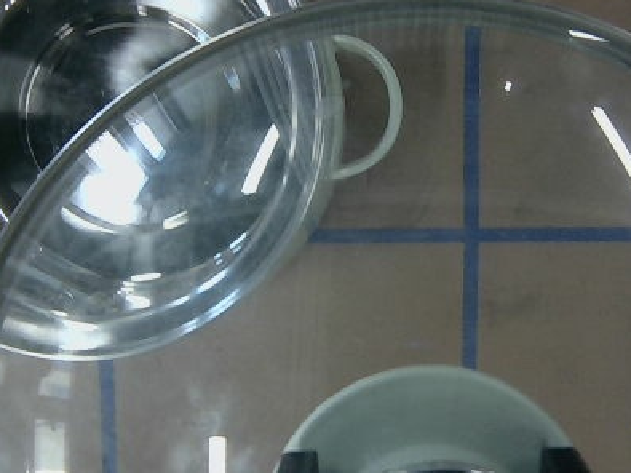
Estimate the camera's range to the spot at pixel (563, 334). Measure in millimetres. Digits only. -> 483
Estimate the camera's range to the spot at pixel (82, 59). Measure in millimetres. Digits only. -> 458
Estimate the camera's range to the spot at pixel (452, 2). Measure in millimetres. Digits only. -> 186
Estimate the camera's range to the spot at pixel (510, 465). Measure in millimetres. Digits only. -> 143
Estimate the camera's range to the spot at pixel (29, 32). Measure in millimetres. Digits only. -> 444
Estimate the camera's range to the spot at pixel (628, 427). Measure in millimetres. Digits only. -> 487
